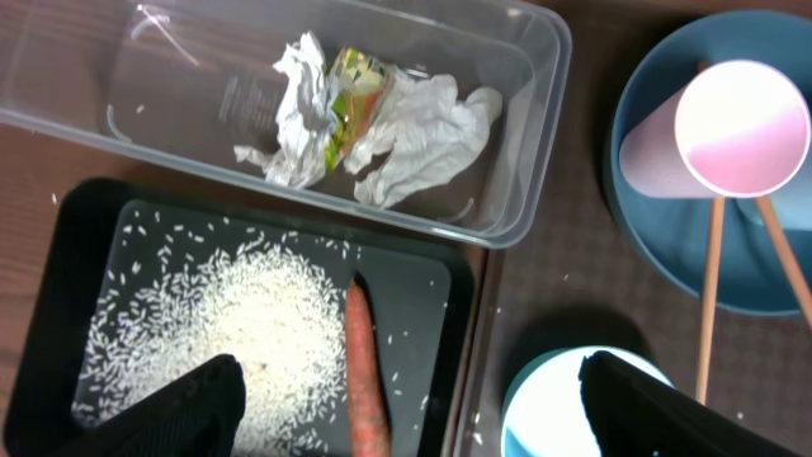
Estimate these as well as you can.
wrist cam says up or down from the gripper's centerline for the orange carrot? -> down
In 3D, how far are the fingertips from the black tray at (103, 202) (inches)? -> 11.3
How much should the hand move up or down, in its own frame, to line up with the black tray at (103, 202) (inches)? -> 1.4 down
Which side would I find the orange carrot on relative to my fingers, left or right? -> left
